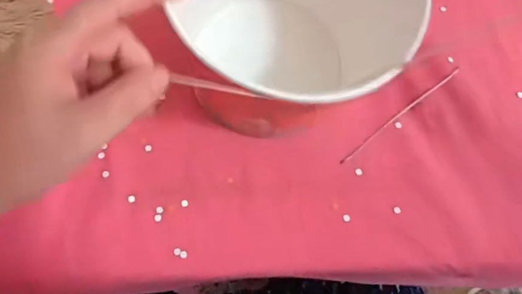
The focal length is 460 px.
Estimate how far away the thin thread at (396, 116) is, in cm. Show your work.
Opposite edges: (340, 163), (459, 68)
Real size ≈ 13.0 cm
Size in pixels = √((459 - 340)² + (163 - 68)²) = 152 px
Distance = focal length · real size / size in pixels = 460 · 13.0 / 152 = 39.3 cm
